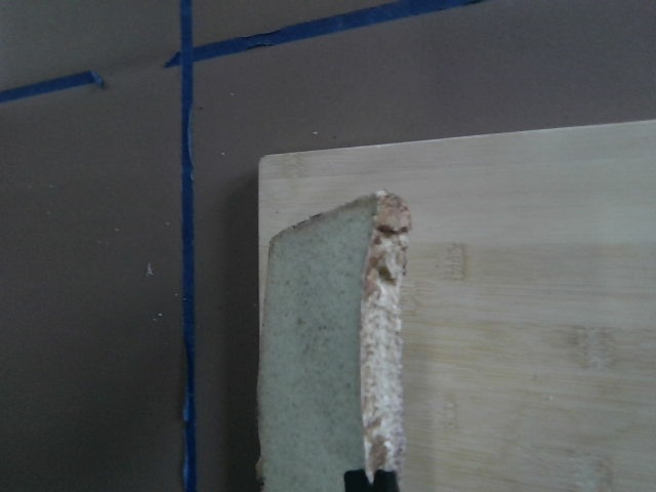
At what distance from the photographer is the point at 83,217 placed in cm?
35.9

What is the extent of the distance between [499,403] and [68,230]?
0.33m

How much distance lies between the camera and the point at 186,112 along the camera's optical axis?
1.074 feet

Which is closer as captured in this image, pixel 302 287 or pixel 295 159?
pixel 302 287

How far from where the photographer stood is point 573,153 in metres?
0.23

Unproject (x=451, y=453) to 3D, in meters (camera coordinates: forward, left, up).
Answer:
(0.245, -0.063, -0.108)

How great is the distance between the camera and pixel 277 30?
0.30 meters

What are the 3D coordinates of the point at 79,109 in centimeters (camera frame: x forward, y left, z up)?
(36.4, 19.2, 10.4)

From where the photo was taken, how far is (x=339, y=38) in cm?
28.8

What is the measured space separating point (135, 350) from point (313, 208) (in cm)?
16.9

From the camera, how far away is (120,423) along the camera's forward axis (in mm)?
339

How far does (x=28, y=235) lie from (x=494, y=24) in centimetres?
37.2

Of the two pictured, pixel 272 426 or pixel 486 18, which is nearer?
pixel 272 426

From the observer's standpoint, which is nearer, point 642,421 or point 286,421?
point 286,421

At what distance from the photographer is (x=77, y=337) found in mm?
357

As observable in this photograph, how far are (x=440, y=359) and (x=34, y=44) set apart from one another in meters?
0.40

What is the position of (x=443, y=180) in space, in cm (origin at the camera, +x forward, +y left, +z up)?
(25.4, -6.1, 3.4)

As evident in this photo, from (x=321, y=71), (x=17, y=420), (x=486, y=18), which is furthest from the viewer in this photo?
(x=17, y=420)

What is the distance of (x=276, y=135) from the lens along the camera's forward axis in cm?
30.3

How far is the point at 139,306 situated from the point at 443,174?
0.746 feet

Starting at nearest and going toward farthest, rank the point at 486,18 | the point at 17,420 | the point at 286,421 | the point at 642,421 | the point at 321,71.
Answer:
the point at 286,421, the point at 642,421, the point at 486,18, the point at 321,71, the point at 17,420

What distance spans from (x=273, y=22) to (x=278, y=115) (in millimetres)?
62

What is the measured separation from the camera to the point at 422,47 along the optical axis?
0.881 feet
